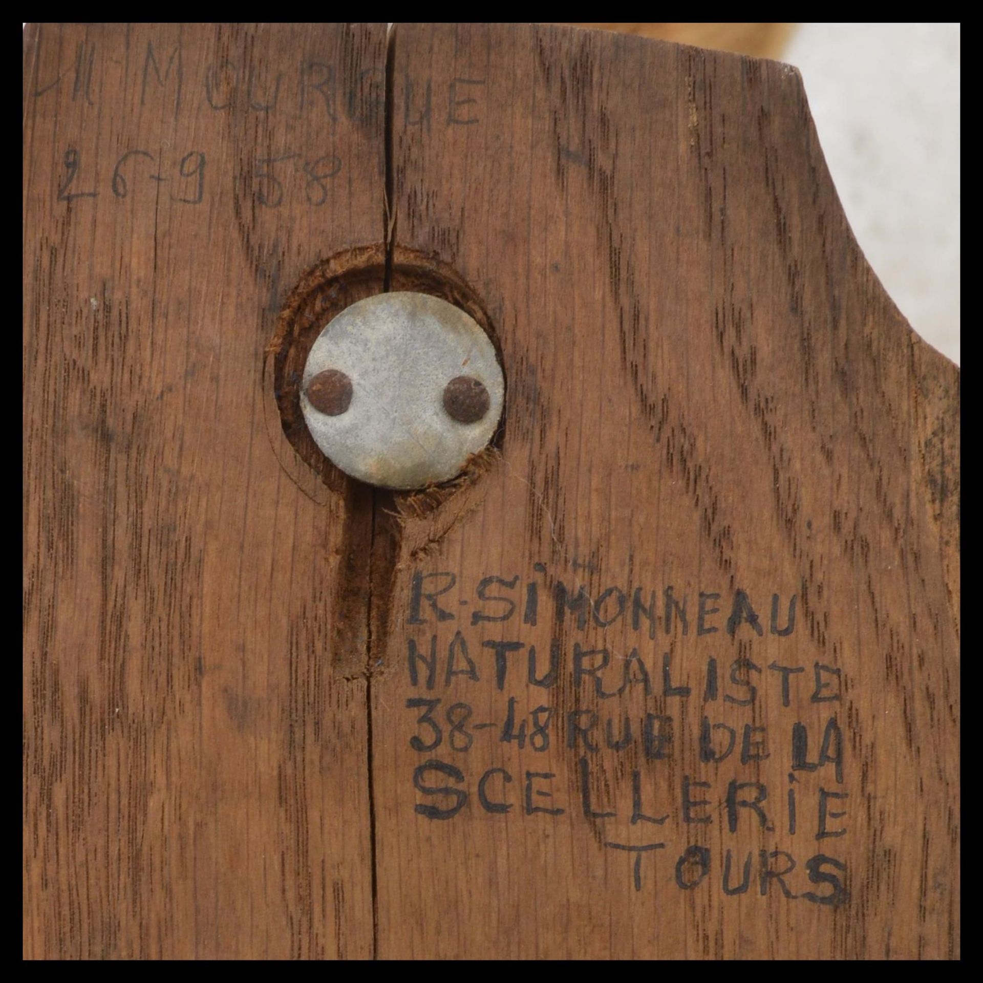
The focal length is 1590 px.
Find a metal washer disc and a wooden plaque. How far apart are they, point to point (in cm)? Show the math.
Metal washer disc: pixel (403, 388), depth ≈ 19.5 cm
Wooden plaque: pixel (505, 602), depth ≈ 19.6 cm
Gap across the image ≈ 2.9 cm
Depth gap = 19.6 − 19.5 = 0.1 cm
Total distance = √(gap across the image² + depth gap²) = √(2.9² + 0.1²) = 2.9 cm
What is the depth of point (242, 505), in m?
0.196
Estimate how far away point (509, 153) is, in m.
0.197
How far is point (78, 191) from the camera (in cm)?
19.7
